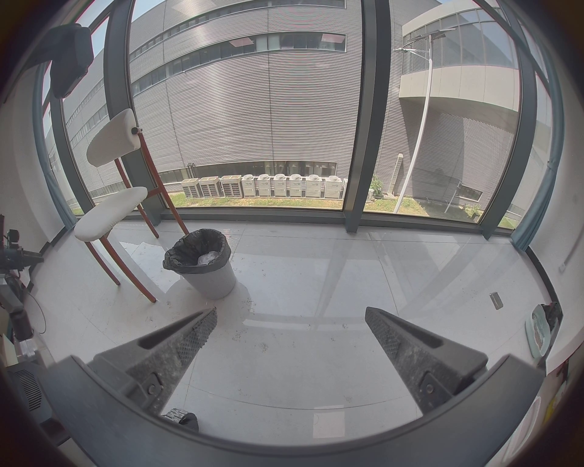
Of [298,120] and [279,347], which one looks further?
[298,120]

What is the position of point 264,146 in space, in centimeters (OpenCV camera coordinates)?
(-14.6, -48.8, 80.8)

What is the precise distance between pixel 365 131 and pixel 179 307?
1.174 m

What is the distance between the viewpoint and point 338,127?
2.336 ft

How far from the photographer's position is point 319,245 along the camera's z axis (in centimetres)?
87.3

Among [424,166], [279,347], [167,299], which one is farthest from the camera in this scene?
[424,166]

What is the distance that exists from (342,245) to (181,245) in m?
0.796

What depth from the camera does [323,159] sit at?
0.836 meters

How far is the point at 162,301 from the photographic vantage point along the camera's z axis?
588mm

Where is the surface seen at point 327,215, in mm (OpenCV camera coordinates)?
(237, -117, 1001)

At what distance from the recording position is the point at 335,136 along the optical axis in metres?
0.743

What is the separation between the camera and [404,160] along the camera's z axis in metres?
0.756

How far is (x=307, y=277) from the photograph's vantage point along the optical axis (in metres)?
0.717

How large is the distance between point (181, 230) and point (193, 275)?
724 millimetres

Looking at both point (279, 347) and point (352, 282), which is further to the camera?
point (352, 282)

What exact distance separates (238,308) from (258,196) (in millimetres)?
695

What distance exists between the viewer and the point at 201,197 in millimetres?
1041

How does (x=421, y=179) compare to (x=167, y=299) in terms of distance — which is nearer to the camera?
(x=167, y=299)

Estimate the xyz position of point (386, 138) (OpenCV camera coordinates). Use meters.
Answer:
(0.518, -0.519, 0.698)

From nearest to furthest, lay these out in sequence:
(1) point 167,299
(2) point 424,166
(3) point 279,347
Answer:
(3) point 279,347, (1) point 167,299, (2) point 424,166

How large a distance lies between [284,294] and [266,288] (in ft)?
0.275

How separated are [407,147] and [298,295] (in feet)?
3.262

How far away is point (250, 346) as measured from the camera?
19.17 inches
